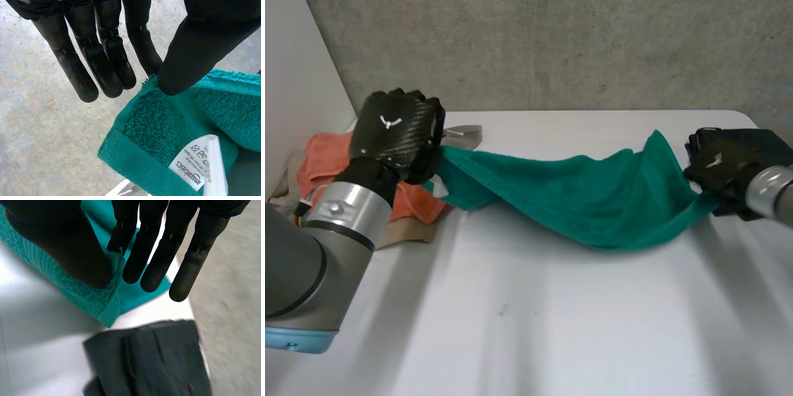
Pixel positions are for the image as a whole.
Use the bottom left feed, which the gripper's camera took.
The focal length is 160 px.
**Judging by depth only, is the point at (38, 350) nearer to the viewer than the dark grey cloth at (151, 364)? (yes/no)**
yes

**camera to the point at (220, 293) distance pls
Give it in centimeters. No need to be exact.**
about 52 cm

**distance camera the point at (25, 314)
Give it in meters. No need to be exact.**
about 0.17 m

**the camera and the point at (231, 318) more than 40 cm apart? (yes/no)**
yes

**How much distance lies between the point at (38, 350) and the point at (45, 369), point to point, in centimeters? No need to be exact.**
about 2 cm

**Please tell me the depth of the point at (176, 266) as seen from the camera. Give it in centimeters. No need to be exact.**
about 57 cm

